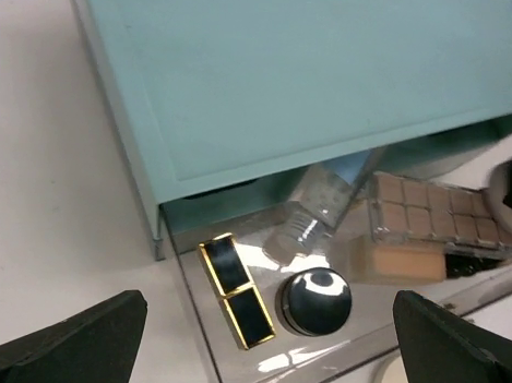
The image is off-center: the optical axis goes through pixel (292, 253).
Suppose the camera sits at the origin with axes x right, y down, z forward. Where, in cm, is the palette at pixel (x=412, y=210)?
(8.5, -3.1, 30.3)
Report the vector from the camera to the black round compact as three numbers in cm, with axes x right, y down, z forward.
(1.5, 3.0, 27.8)
